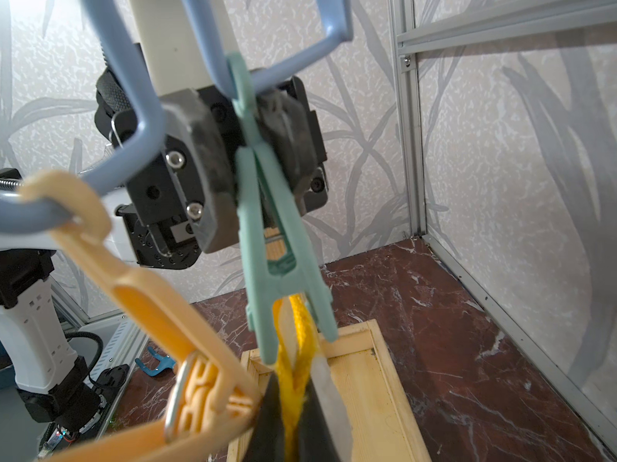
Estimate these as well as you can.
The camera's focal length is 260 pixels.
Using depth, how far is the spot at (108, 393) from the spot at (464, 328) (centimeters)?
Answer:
67.9cm.
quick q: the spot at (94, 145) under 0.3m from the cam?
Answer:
Nope.
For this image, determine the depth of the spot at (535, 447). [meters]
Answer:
0.310m.
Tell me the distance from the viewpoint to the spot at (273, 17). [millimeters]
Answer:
483mm.
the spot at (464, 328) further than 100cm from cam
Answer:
Nope.
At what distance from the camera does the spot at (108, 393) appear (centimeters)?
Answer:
49.6cm.
